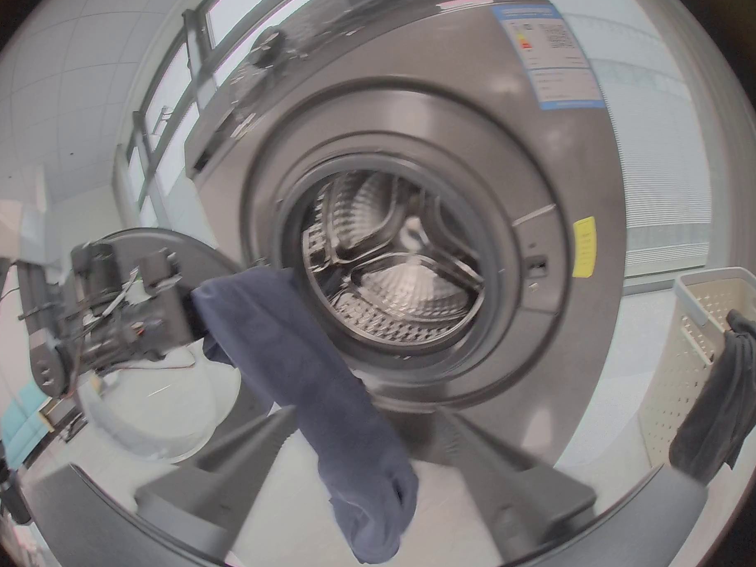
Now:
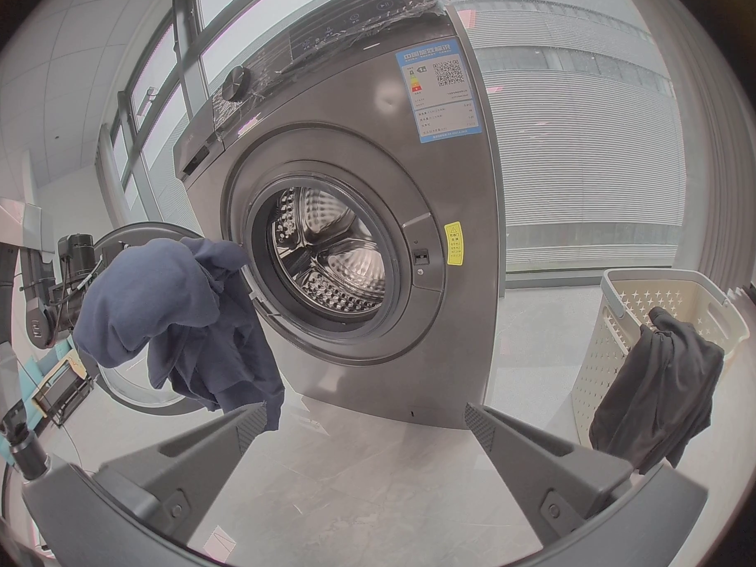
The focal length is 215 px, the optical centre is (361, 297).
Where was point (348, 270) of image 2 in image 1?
[385, 292]
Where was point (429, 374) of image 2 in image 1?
[514, 417]
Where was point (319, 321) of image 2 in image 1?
[368, 356]
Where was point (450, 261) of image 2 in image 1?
[576, 271]
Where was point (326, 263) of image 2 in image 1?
[359, 284]
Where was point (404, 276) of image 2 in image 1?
[506, 293]
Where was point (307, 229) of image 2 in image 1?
[337, 244]
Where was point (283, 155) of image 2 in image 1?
[331, 129]
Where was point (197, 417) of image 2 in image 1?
hidden
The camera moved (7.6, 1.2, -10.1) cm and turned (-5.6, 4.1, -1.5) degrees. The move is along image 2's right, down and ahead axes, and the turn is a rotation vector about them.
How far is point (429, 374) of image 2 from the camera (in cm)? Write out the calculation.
Match in image 1: (514, 417)
Lens distortion: too large to triangulate
Estimated depth ~ 38.5 cm
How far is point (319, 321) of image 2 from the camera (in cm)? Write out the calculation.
Match in image 1: (368, 356)
Lens distortion: small
Without the rotation = (368, 356) rotated by (5.6, -4.1, 1.5) degrees = (351, 334)
Disparity in x = 351 - 319 = 32 px
Pixels from centre = 351 - 361 = -10 px
Depth = (focal length * move right - pixels from centre * move ahead) / disparity = (215 * 7.6 - (-10) * (-10.1)) / 32 = (1634 - 101) / 32 = 1533 / 32 = 47.9 cm
